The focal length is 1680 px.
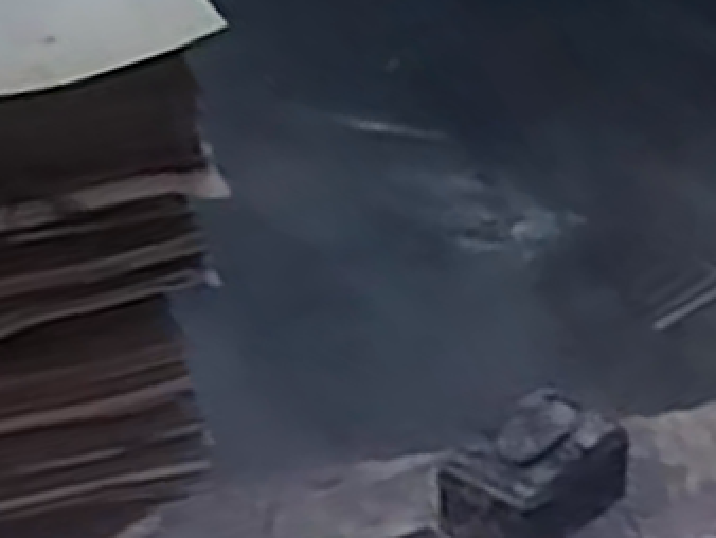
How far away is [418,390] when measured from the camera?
6.907 feet

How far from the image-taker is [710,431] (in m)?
1.103

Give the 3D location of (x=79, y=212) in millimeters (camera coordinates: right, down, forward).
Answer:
(-221, -45, 1347)

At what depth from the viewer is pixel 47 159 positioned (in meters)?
1.305

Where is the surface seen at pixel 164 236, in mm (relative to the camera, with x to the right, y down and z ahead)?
(-159, -27, 1394)

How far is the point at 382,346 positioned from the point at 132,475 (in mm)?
670

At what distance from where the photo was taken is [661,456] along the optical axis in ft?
3.565

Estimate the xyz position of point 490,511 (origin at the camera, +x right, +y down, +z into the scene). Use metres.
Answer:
(0.077, 0.142, 0.985)

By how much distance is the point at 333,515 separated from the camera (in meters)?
1.051

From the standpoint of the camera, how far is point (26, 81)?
126.7cm

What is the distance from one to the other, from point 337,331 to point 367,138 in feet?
1.904

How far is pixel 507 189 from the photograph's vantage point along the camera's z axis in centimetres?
261.4

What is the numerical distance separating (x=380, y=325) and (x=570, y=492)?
3.672ft

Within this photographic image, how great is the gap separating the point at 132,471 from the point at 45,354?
14.8 centimetres

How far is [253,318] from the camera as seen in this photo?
2049mm

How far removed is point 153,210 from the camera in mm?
1377
